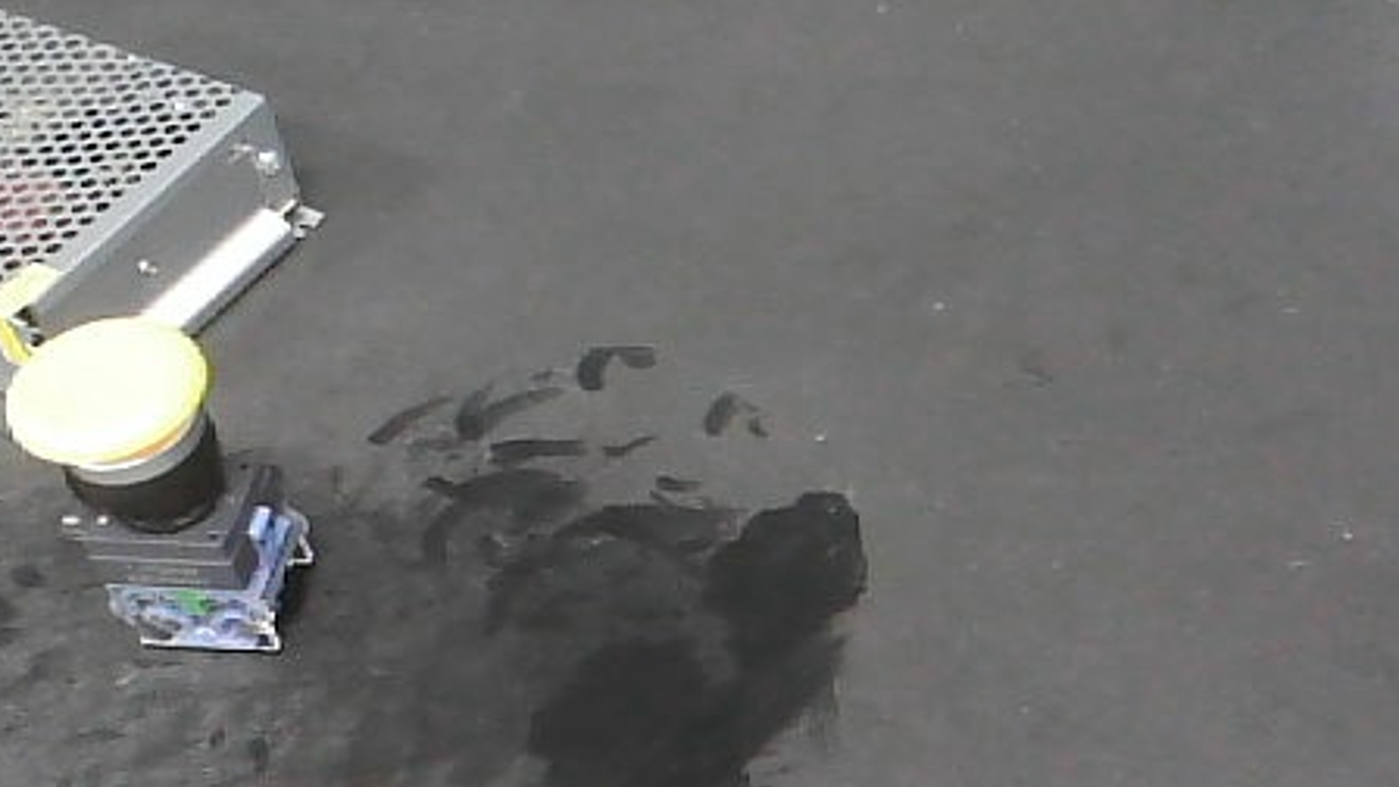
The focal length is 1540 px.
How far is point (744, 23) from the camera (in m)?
0.52
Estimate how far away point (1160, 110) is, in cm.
48.8
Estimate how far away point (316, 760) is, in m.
0.35
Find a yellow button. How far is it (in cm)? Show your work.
Pixel: (110, 391)
Opposite edges: (7, 391), (204, 391)
Size in the image = 204 - 7 = 197 px
Real size ≈ 3.9 cm
Depth = focal length × real size / size in the image = 1540 × 3.9 / 197 = 30.5 cm
